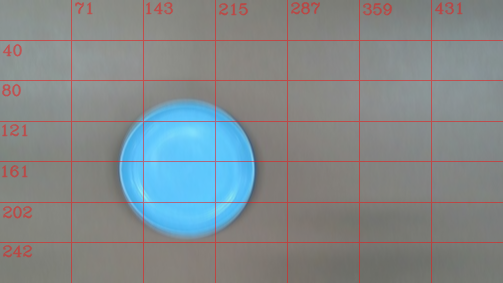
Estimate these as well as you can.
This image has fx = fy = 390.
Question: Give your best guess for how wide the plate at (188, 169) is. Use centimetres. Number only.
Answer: 20.0

